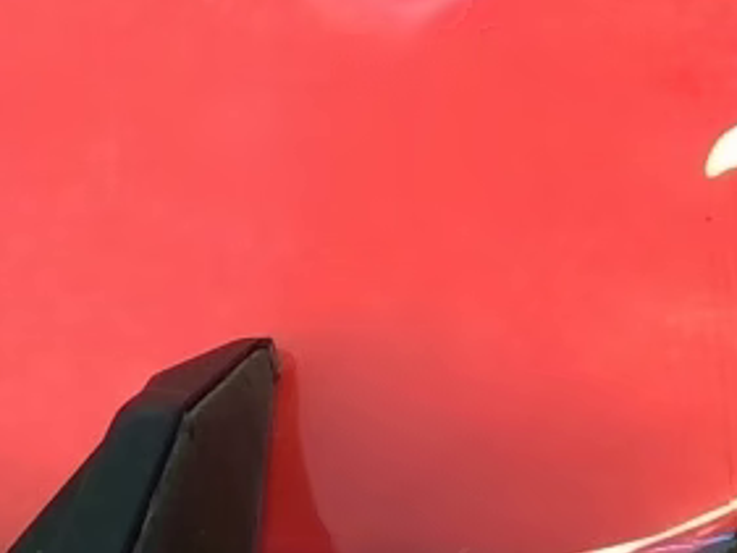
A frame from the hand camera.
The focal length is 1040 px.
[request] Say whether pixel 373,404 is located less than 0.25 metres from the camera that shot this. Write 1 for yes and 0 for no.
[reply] 1
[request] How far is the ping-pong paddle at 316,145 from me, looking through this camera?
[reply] 15.0 centimetres
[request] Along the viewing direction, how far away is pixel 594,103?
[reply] 14.2 centimetres
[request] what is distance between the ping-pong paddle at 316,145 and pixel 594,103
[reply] 3.9 centimetres
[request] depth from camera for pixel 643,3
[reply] 14.6 centimetres
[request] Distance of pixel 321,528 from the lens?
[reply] 12.6 centimetres
